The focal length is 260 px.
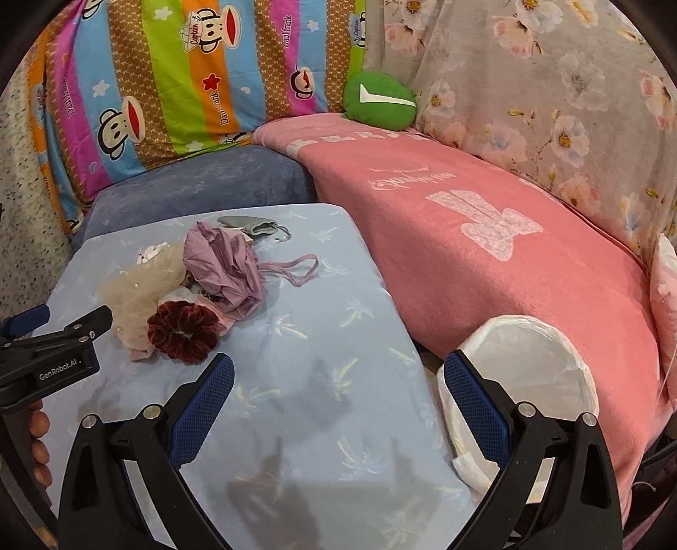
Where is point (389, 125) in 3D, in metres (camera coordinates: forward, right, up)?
(1.034, 0.227, 0.735)

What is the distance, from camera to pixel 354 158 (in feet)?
2.09

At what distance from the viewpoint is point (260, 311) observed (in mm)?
321

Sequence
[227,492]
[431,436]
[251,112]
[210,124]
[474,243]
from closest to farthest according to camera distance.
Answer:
[227,492] < [431,436] < [474,243] < [210,124] < [251,112]

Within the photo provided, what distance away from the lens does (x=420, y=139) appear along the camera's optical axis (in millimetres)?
940

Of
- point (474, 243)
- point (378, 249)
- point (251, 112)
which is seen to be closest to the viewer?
point (474, 243)

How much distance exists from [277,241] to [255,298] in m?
0.16

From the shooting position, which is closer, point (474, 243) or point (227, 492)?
point (227, 492)

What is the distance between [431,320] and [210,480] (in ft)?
1.44

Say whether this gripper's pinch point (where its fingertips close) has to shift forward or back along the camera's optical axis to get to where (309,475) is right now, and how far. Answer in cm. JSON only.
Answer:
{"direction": "forward", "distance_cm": 5.9}

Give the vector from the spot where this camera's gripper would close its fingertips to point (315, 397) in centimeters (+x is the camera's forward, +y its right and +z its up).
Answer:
(11.8, -2.6, -7.7)

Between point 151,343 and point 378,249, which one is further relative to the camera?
point 378,249

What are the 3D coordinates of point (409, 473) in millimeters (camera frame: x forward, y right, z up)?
(192, 65, -176)

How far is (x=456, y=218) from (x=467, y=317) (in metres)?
0.18

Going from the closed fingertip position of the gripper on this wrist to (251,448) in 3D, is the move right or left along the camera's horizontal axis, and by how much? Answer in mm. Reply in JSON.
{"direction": "left", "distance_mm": 84}

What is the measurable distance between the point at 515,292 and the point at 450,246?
0.436 feet

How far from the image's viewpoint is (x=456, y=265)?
15.83 inches

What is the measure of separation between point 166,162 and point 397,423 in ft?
3.51

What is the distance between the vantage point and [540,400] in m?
0.31

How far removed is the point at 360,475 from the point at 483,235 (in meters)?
0.42

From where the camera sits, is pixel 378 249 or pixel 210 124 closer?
pixel 378 249

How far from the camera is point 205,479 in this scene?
6.60 inches

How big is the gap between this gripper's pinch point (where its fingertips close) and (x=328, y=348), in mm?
166

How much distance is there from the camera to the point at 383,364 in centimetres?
28.0

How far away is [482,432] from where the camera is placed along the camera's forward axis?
0.07 m

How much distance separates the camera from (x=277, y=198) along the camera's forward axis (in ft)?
2.41

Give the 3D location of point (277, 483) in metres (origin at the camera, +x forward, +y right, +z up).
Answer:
(0.179, -0.056, -0.176)
